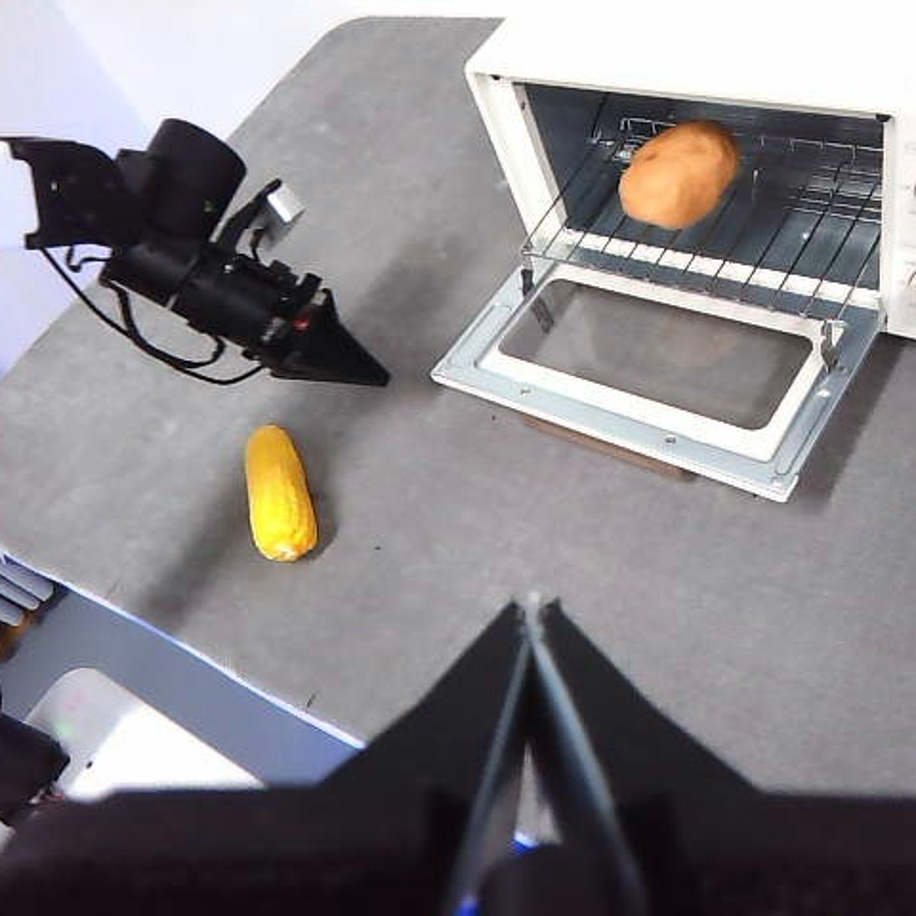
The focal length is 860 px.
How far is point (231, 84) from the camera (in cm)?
133.2
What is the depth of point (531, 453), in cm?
65.5
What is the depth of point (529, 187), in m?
0.68
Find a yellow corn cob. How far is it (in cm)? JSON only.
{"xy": [279, 500], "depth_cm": 64.4}
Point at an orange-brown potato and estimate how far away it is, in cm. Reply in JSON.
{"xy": [682, 170], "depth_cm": 57.5}
